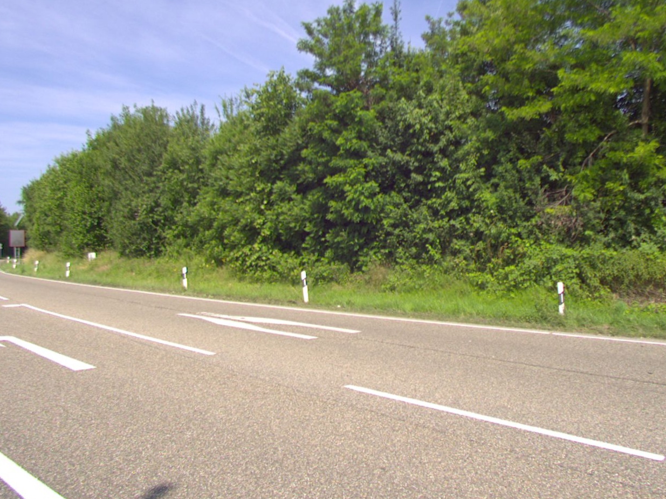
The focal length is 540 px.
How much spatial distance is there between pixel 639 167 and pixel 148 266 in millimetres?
25575

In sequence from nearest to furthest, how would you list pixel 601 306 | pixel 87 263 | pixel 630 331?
pixel 630 331 → pixel 601 306 → pixel 87 263

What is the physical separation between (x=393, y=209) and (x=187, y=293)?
28.8ft

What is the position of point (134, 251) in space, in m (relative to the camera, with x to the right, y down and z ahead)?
(-12.06, 0.11, 32.97)

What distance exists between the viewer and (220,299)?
62.3 ft

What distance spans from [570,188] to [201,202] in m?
17.8

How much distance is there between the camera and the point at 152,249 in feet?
104

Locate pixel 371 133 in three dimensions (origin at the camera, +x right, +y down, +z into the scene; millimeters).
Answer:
(1350, -3948, 18667)

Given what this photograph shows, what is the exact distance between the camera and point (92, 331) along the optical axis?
10556 mm

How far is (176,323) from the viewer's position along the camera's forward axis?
39.2 feet

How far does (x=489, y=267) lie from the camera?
16.6 metres

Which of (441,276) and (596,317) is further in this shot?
(441,276)

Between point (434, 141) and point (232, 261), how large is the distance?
418 inches

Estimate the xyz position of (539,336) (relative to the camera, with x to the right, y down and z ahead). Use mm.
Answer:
(3963, 1621, 10293)

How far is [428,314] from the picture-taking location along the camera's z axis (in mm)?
13495

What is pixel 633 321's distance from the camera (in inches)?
421

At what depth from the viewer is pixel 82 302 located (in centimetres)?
1725

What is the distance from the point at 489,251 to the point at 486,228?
2.67 ft

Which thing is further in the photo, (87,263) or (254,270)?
(87,263)

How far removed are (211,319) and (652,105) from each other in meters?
13.5

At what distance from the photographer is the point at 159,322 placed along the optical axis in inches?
471

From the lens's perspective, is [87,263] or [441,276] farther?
[87,263]

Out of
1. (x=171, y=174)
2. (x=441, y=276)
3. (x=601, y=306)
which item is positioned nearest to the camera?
(x=601, y=306)
